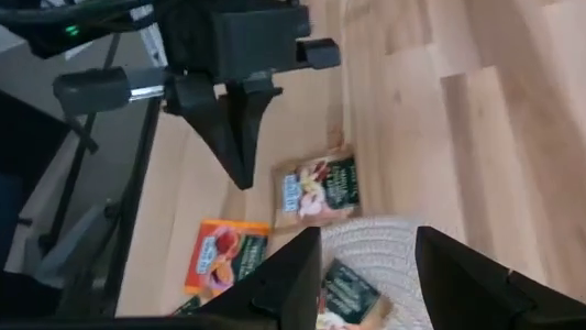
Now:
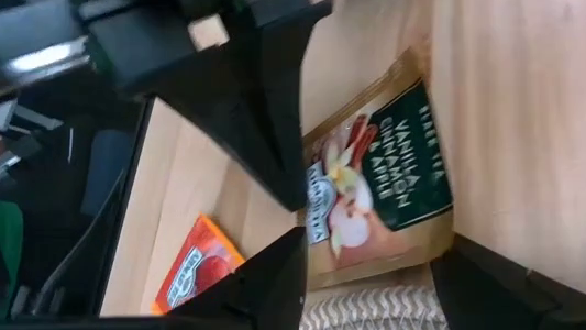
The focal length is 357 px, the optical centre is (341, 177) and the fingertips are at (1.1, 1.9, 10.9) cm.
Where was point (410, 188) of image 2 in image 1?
[343, 194]
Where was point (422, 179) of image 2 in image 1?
[348, 192]
